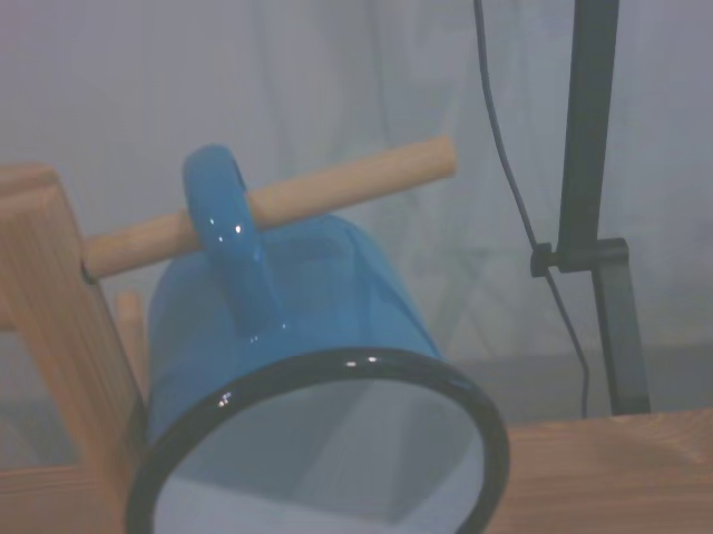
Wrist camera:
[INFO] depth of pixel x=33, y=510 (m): 0.446
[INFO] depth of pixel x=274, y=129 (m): 0.624
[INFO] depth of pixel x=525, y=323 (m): 0.833
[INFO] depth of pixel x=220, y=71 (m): 0.582
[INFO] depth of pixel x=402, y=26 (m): 0.576
